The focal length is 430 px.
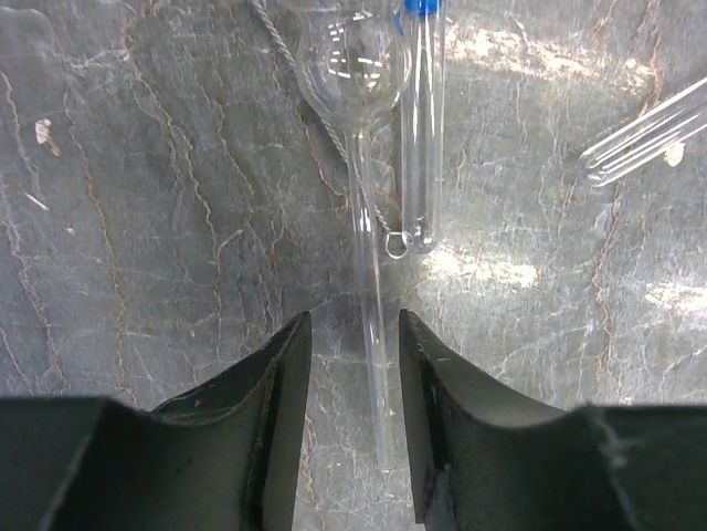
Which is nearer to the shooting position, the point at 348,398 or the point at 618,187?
the point at 618,187

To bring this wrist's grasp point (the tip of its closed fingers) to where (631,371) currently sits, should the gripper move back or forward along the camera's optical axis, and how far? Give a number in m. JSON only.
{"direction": "forward", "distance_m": 0.020}

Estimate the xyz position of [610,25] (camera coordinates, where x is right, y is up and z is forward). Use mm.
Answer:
(75, 72, 128)

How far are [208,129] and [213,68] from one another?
0.060ft

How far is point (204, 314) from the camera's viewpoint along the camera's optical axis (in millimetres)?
157

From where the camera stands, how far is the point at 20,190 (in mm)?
140

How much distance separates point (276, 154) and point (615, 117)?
109 millimetres

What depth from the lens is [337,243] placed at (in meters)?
0.149

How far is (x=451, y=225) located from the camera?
0.148 m

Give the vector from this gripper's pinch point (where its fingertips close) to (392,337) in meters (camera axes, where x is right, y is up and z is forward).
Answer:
(0.014, -0.008, 0.013)

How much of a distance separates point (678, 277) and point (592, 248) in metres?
0.036

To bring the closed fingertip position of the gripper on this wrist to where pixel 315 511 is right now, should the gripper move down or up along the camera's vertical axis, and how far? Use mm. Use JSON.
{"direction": "down", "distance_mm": 90}

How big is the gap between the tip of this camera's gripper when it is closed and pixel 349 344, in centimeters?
1.7

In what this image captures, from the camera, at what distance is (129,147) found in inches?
5.38

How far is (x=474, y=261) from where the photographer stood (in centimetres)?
15.2

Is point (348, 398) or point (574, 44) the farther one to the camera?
point (348, 398)

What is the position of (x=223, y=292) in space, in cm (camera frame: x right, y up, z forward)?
(-4.9, -0.9, 15.4)

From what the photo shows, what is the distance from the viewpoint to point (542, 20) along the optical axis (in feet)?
0.416

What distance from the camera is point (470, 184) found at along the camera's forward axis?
143 mm

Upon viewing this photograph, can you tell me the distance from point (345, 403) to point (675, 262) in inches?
5.23

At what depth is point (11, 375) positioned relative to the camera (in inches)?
6.47

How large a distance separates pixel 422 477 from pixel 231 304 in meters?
0.094

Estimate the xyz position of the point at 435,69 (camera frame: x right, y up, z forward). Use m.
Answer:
(0.023, 0.060, 0.130)

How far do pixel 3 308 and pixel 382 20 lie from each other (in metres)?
0.163

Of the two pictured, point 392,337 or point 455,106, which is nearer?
point 455,106
